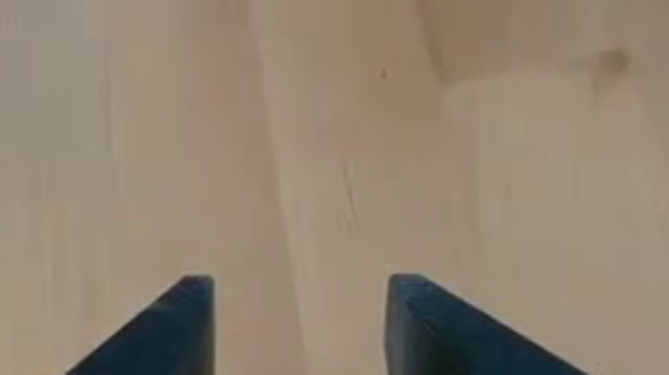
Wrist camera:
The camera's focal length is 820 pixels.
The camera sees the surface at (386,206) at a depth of 21.3 centimetres.
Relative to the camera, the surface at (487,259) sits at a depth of 20.5 centimetres.
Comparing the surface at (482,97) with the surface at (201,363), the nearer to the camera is the surface at (201,363).
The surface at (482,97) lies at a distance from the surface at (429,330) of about 14.0 centimetres.
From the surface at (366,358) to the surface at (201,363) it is 11.5 centimetres.
